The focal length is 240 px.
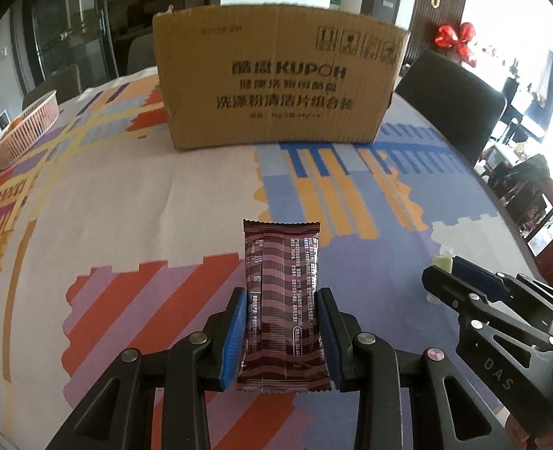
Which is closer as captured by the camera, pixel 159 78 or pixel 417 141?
pixel 159 78

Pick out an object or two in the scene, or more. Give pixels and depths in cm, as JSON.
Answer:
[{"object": "cardboard box", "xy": [276, 77], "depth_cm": 17.8}, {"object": "brown striped snack bar", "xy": [282, 300], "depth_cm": 11.2}, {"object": "patterned counter", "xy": [111, 203], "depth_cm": 18.7}]

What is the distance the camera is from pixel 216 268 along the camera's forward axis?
15.5 centimetres

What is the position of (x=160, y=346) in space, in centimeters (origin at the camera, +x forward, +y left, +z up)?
(12.0, 7.3, -7.4)

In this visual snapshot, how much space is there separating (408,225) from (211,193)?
0.578 ft

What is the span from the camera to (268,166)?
220mm

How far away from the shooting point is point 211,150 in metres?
0.233

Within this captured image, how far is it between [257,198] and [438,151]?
275 mm

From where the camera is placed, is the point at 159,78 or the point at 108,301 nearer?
the point at 108,301

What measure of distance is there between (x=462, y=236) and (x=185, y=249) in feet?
0.829

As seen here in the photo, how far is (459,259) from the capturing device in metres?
0.136

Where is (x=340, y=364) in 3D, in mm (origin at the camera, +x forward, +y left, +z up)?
(66, -21, -45)

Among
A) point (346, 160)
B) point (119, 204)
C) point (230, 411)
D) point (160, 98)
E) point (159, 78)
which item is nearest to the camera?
point (230, 411)

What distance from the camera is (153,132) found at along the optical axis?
260 mm

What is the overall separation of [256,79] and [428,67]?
744 millimetres

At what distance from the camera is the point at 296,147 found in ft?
0.792

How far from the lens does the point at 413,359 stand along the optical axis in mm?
63

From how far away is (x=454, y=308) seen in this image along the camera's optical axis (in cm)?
10.4
